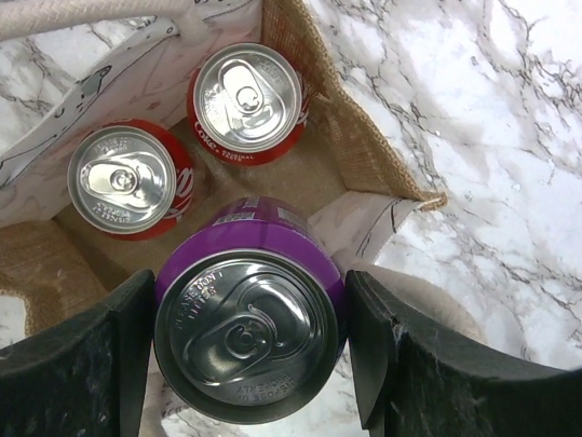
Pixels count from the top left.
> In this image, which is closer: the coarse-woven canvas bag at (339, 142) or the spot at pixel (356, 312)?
the spot at pixel (356, 312)
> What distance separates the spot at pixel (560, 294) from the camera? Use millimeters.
361 mm
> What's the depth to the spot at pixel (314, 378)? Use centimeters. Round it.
13 cm
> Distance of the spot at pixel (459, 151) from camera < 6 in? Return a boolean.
false
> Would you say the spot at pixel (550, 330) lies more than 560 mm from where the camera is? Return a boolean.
false
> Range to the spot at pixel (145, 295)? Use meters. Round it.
0.12 m
